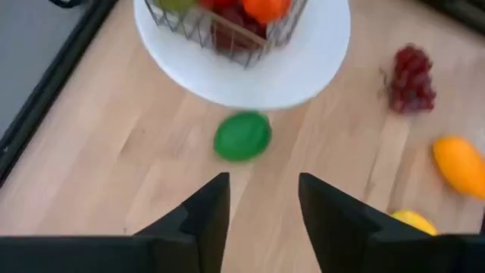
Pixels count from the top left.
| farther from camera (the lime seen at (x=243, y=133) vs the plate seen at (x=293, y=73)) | plate |
